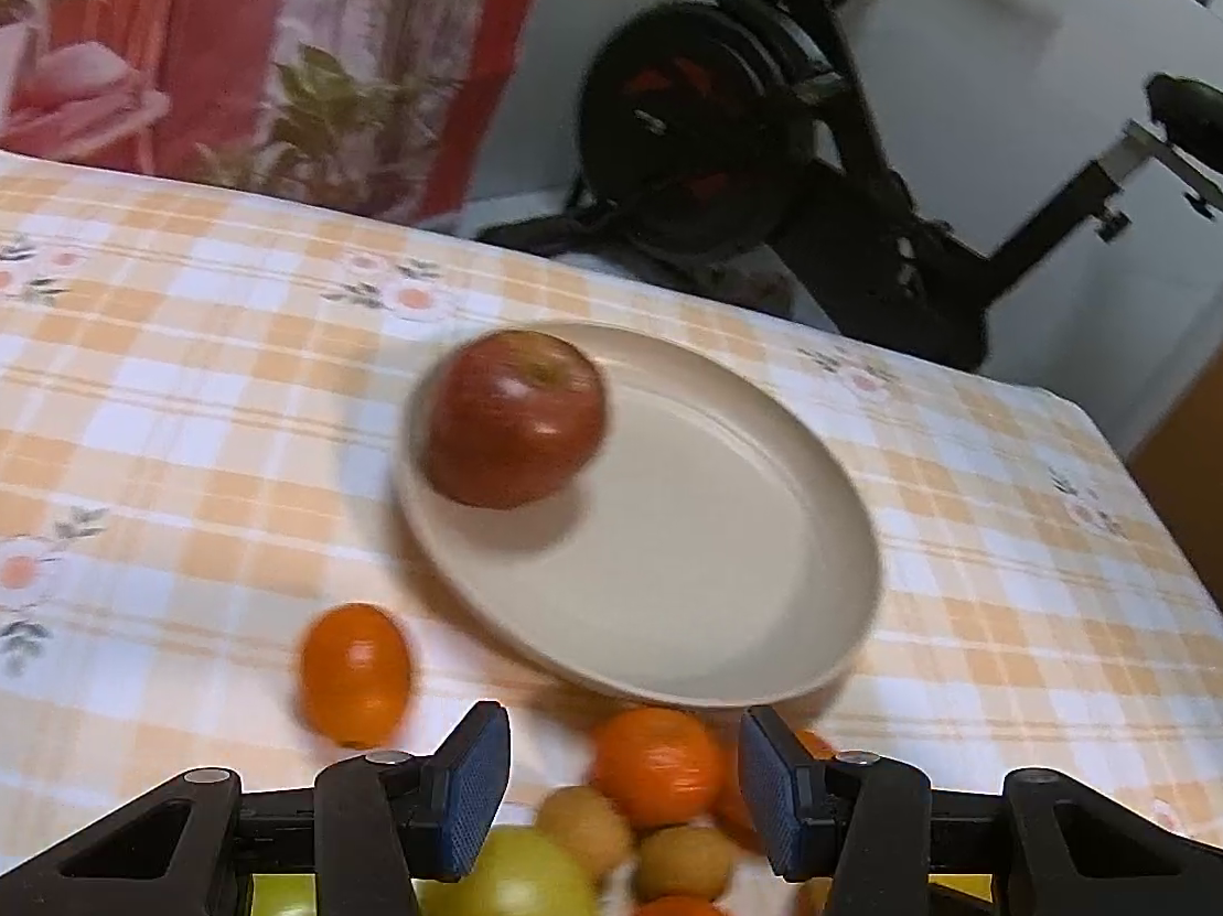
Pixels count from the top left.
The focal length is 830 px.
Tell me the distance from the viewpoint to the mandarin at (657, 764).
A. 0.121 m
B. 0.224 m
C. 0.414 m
B
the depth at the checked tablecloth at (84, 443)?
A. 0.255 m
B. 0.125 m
A
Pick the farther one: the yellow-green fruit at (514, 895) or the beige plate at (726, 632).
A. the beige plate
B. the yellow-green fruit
A
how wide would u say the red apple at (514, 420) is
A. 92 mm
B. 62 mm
B
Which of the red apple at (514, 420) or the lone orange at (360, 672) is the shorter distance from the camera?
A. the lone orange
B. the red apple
A
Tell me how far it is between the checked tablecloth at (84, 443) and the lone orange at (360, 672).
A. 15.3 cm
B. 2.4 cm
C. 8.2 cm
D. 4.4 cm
A
